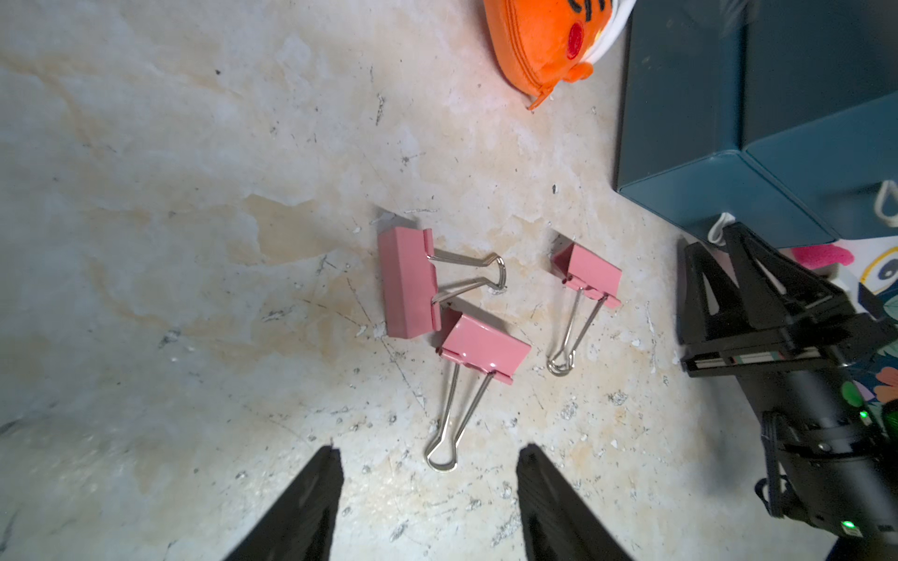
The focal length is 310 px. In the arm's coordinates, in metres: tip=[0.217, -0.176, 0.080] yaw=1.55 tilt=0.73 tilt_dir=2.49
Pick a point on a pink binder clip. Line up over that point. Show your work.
Pink binder clip: at (478, 347)
Going straight down, the gripper lands at: (370, 402)
Offset right in the picture: about 0.057 m
Offset up in the picture: about 0.024 m
Picture right, in the arm's axes = (cos(yaw), sin(yaw)) = (cos(1.55), sin(1.55)) = (0.021, 1.000)
Picture up, in the arm's axes = (-sin(yaw), cos(yaw)) = (-1.000, 0.021)
Move = offset right * picture right + offset up * picture up = 0.057 * (0.021, 1.000) + 0.024 * (-1.000, 0.021) = (-0.023, 0.058) m
Target = tip + move = (0.217, -0.176) + (-0.023, 0.058) = (0.194, -0.118) m
Distance to move = sqrt((-0.023)^2 + 0.058^2) = 0.062 m
Lined up to begin with (within 0.02 m)? 0.062 >= 0.02, so no
